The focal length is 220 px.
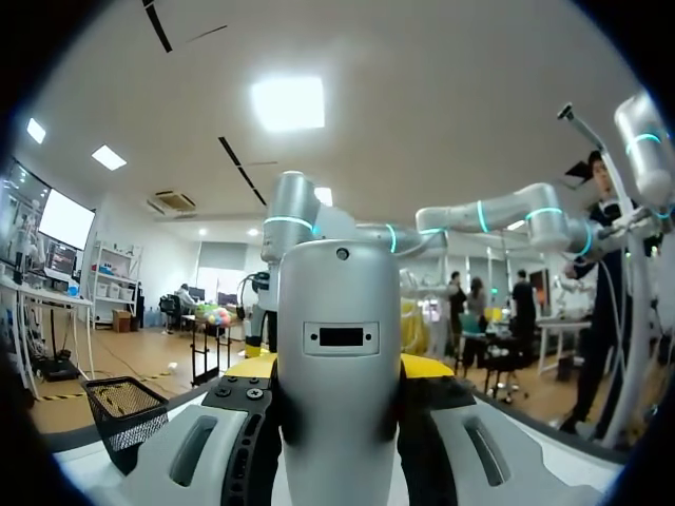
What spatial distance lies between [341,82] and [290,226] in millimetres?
1707

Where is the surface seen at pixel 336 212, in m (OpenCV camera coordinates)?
(-0.013, -0.107, 0.484)

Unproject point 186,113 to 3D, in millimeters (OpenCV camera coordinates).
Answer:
(-1573, -1486, 1451)

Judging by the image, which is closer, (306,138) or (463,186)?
(306,138)

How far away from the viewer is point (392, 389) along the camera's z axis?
7.4cm

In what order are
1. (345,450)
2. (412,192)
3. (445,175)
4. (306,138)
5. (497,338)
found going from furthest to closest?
1. (412,192)
2. (445,175)
3. (306,138)
4. (497,338)
5. (345,450)

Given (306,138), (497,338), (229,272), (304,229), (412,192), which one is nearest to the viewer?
(304,229)

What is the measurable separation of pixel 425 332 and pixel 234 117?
3059 millimetres

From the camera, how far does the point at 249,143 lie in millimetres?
2108

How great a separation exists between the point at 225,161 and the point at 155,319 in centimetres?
377.6

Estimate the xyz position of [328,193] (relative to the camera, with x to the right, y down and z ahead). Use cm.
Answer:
(-21.2, -101.4, 324.4)

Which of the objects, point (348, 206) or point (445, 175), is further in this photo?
point (348, 206)

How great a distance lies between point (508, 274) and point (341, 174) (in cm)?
421.4

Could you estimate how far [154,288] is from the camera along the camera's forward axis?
360.7 cm

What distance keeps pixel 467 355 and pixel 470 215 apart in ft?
10.135

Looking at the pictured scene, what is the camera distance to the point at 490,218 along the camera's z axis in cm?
54.4

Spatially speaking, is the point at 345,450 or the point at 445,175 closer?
the point at 345,450

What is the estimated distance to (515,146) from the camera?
5.523 feet

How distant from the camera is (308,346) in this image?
0.236 feet

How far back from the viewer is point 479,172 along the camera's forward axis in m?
2.322

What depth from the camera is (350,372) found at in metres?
0.069

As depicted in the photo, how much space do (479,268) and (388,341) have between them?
209.75 inches

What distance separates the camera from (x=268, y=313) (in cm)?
42.7
